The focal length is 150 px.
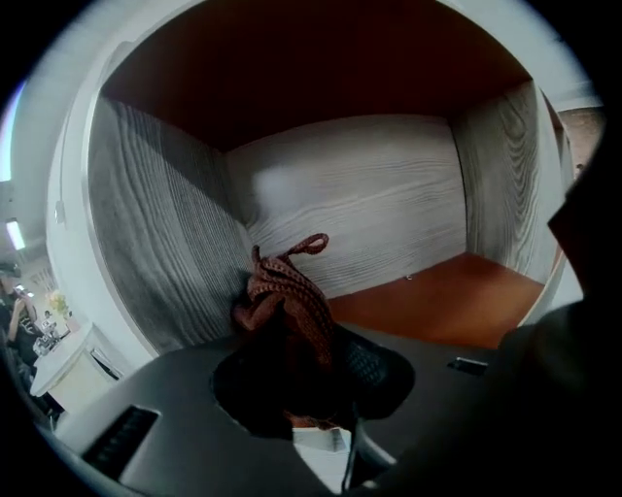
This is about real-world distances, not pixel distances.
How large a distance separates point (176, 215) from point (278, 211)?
0.321 feet

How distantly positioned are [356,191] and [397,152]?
71mm

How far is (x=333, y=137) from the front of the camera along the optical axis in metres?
0.13

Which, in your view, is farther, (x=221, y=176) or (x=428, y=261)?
(x=428, y=261)

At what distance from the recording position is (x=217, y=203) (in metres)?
0.12

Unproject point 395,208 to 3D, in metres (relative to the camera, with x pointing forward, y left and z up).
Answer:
(0.153, -0.096, 0.047)

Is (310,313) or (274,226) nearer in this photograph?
(310,313)

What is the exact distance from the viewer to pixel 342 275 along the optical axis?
0.564 feet

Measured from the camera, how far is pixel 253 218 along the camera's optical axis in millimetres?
153

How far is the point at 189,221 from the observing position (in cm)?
7.8

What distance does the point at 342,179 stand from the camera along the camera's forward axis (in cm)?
14.5

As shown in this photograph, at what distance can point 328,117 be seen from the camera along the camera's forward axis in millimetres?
122

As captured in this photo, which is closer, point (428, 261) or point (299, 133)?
point (299, 133)

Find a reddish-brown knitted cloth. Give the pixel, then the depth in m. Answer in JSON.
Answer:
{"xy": [285, 297], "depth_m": 0.086}

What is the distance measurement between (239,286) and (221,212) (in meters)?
0.07

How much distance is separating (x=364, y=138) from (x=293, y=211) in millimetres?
113

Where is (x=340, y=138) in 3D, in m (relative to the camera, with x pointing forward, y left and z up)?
(0.133, -0.031, 0.118)

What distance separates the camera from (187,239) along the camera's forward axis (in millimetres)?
74

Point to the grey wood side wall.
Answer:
(156, 243)
